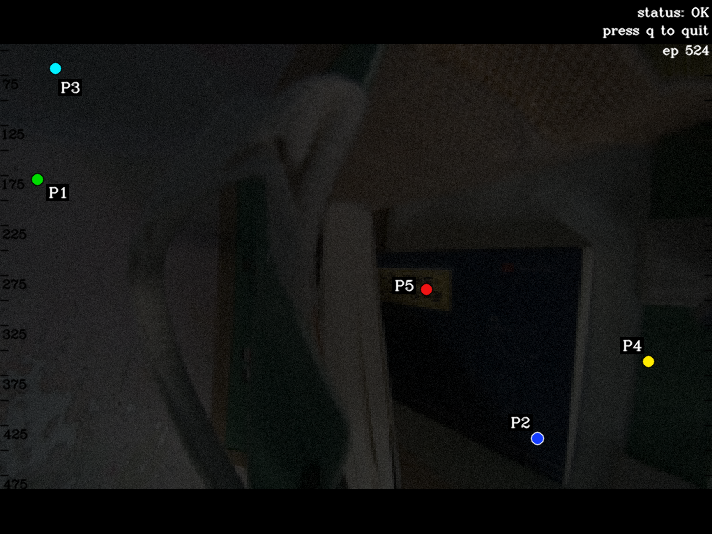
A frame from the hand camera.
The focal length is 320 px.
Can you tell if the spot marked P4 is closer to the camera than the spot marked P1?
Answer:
yes
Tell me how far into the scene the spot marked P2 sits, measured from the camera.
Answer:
around 17.9 cm
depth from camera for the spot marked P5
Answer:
around 21.8 cm
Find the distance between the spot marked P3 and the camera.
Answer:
around 19.4 cm
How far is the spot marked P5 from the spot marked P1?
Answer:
around 27.0 cm
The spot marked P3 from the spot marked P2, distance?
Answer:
around 36.5 cm
